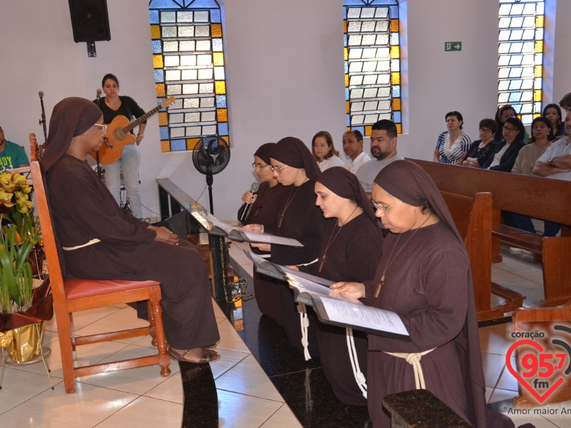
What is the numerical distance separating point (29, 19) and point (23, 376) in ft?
19.8

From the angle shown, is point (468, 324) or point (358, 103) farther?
point (358, 103)

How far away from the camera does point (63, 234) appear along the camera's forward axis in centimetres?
339

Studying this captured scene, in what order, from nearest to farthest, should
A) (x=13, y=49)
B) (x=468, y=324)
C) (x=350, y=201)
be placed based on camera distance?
1. (x=468, y=324)
2. (x=350, y=201)
3. (x=13, y=49)

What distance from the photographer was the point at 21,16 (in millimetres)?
7939

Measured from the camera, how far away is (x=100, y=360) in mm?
3943

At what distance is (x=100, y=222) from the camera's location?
3.31 metres

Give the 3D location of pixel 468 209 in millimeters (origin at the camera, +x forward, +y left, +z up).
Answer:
(4155, -1353, 30)

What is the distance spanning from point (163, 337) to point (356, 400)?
127 centimetres

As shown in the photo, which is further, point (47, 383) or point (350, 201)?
point (47, 383)

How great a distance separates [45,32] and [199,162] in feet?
10.0

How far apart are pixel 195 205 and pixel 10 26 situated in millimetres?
4941

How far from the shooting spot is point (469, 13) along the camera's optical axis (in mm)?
9807

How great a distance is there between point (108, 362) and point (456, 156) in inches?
235

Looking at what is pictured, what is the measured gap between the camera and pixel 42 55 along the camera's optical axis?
8097 mm

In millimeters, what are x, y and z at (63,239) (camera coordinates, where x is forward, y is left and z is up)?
(3403, 1357, -156)

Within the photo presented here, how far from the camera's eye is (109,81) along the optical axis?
756cm

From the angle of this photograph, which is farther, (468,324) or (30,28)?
(30,28)

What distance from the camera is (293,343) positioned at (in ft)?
12.9

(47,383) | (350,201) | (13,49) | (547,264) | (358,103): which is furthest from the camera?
(358,103)

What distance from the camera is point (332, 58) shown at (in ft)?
30.9

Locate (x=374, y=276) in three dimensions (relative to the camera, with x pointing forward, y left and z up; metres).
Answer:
(2.62, -0.42, -0.29)

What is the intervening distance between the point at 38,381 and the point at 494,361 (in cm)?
295
